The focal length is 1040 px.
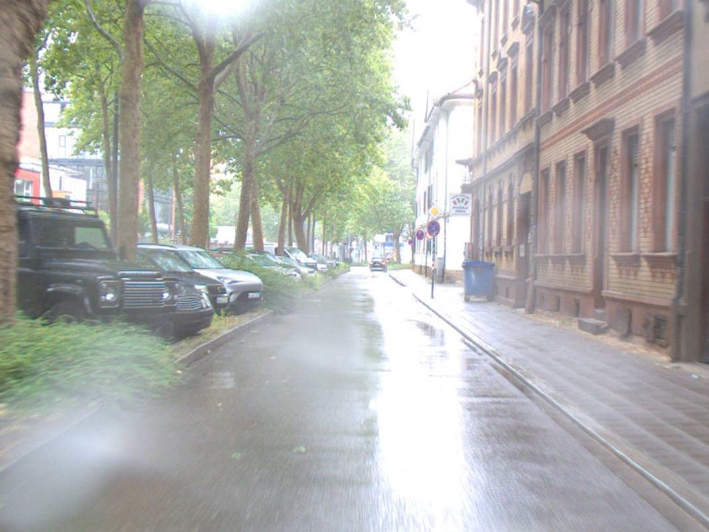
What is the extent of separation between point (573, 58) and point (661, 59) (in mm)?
7109

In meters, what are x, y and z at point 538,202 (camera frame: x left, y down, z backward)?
(-4.81, -1.58, -27.20)

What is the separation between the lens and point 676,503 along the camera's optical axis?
22.0 ft

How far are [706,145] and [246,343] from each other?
7983 mm

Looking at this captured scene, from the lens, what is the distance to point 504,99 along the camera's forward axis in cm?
3523

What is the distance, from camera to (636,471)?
7.84m

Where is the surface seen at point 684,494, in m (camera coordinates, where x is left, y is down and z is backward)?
(-2.18, 1.43, -6.83)

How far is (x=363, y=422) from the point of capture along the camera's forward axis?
993 cm

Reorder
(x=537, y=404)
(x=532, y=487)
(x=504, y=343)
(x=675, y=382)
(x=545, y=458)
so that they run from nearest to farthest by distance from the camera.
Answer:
1. (x=532, y=487)
2. (x=545, y=458)
3. (x=537, y=404)
4. (x=675, y=382)
5. (x=504, y=343)

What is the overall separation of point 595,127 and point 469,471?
1331 centimetres

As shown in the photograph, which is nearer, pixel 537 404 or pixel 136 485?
pixel 136 485

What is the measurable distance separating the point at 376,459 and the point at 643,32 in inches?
455

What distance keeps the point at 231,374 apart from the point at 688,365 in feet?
20.1

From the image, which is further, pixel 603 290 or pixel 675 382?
pixel 603 290

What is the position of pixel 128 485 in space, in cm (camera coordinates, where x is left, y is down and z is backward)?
(161, 149, -750)

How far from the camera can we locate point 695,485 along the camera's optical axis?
7.02 m

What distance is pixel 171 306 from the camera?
47.6 ft

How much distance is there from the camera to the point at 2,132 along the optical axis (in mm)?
11401

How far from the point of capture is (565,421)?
397 inches

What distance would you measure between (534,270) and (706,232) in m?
12.9

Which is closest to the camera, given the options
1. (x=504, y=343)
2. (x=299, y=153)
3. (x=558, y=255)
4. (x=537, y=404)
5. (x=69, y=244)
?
(x=537, y=404)

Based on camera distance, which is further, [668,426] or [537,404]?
[537,404]

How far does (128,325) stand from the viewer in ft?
39.8
